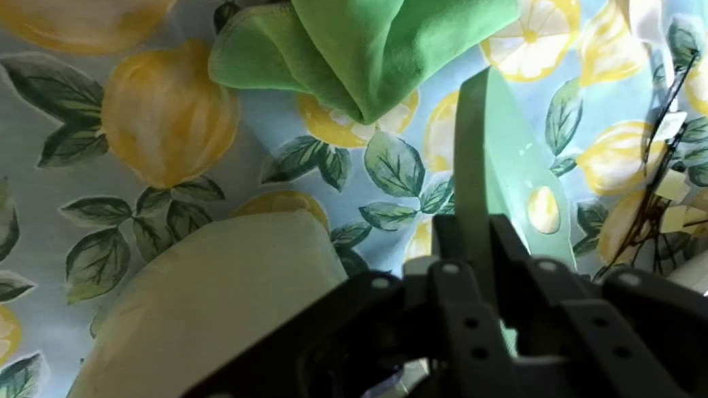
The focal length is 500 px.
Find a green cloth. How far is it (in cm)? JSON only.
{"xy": [382, 16], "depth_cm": 23.3}
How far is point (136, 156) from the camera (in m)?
0.28
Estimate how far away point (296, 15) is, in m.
0.24
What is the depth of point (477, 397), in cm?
7.6
